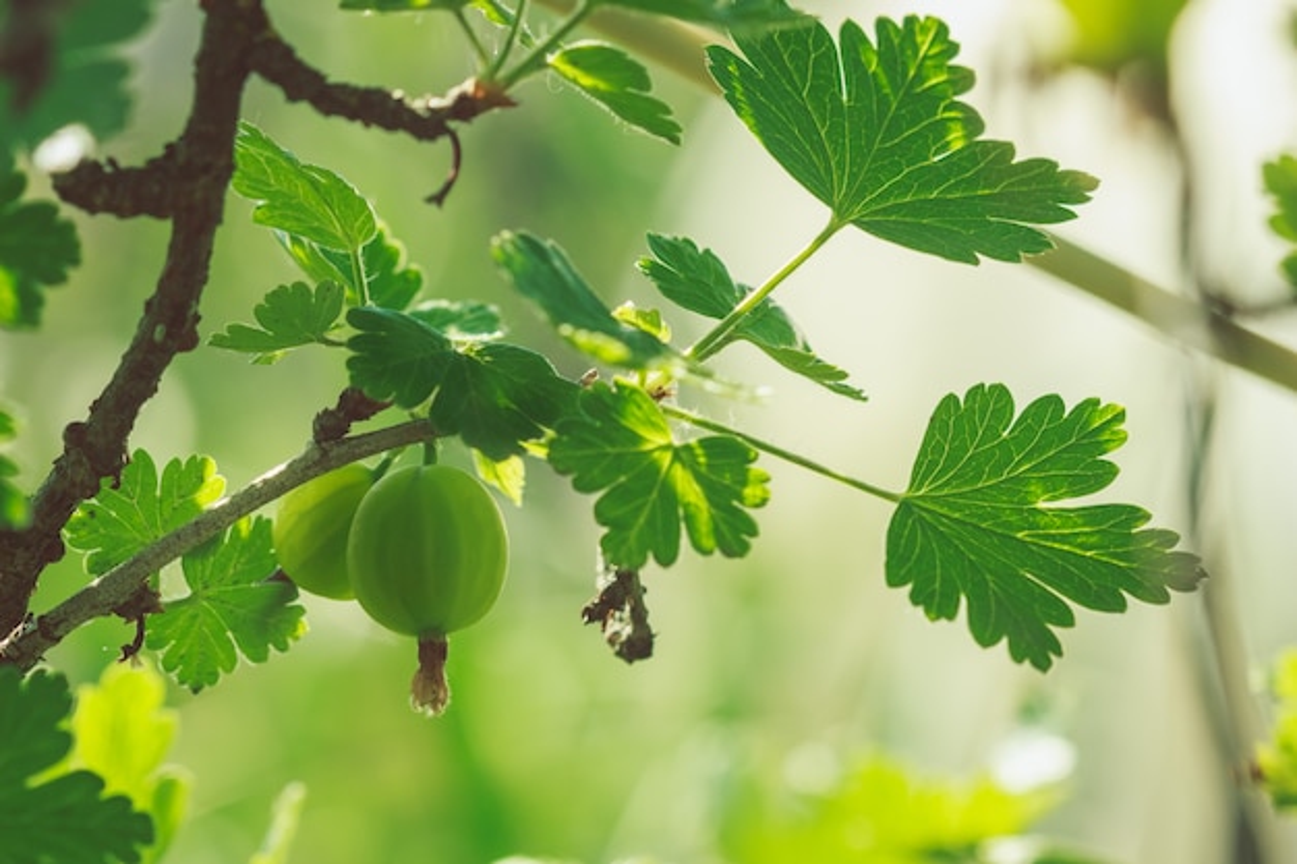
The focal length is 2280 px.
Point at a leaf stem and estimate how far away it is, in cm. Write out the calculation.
Position in the image: (780, 452)
Endpoints: (661, 405), (900, 500)
Apparent size = √((900 - 661)² + (500 - 405)²) = 257 px
True size ≈ 2.4 cm
Distance = focal length × true size / apparent size = 2280 × 2.4 / 257 = 21.3 cm
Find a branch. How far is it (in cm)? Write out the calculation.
Position in the image: (371, 98)
Endpoints: (253, 69), (512, 104)
Apparent size = √((512 - 253)² + (104 - 69)²) = 261 px
True size ≈ 2.3 cm
Distance = focal length × true size / apparent size = 2280 × 2.3 / 261 = 20.1 cm
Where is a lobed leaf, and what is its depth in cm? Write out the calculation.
Position in the image: (891, 137)
Endpoints: (713, 46), (1049, 241)
Apparent size = √((1049 - 713)² + (241 - 46)²) = 388 px
True size ≈ 4.0 cm
Distance = focal length × true size / apparent size = 2280 × 4.0 / 388 = 23.5 cm
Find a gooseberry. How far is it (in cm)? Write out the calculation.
Position in the image: (427, 562)
Endpoints: (427, 467), (427, 709)
Apparent size = 709 - 467 = 242 px
True size ≈ 2.3 cm
Distance = focal length × true size / apparent size = 2280 × 2.3 / 242 = 21.7 cm
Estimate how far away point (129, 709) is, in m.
0.247
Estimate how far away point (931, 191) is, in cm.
23.5
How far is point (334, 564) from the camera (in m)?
0.228
